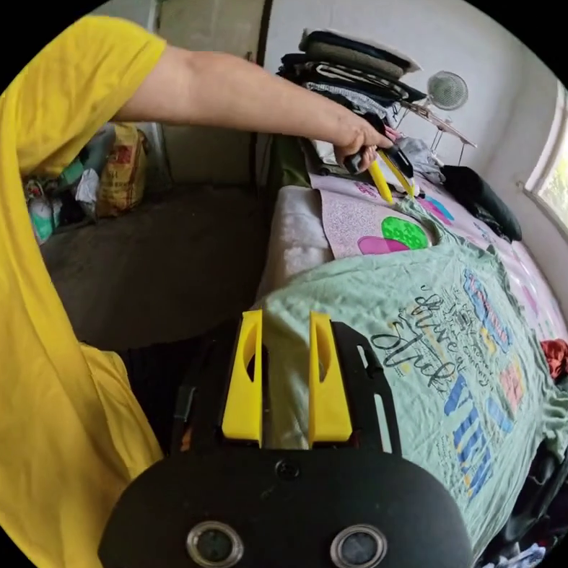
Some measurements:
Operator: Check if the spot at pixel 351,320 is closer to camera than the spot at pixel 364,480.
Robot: No
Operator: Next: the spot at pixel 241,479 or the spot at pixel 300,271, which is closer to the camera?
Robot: The spot at pixel 241,479
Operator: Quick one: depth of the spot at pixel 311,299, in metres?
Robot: About 0.30 m
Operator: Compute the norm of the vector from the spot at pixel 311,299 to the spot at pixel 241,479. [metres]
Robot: About 0.27 m
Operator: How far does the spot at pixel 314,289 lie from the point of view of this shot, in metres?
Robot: About 0.31 m
